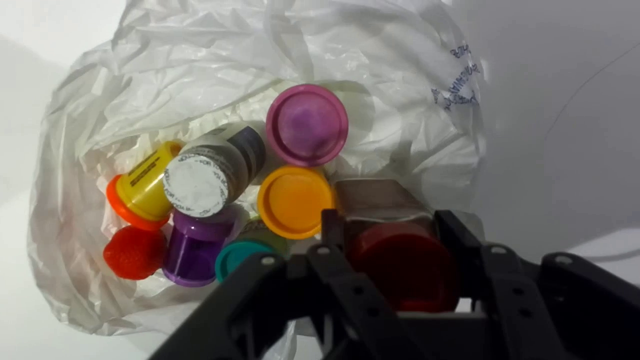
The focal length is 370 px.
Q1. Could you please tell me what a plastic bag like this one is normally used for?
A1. Carrying shopping or other items.

Q2. The spot at (329, 281) or the spot at (241, 154), farther from camera?
A2. The spot at (241, 154)

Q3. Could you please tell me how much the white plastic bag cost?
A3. I'm sorry, but the photo can't tell me what the bag cost.

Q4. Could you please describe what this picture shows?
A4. A black gripper reaches over a crumpled white plastic bag on a white surface, with several small colourful lidded tubs, a bottle with a white top and a red strawberry-like object lying on the bag.

Q5. is the purple tub at (192, 257) closer than 45cm to the camera
A5. Yes

Q6. Please tell me the depth of the pink-lidded tub at (306, 125) as seen from the camera. Report lengths in centimeters.
A6. 22.6cm

Q7. Camera-to-yellow tub at (149, 175) range (centimeters)?
A7. 25.9cm

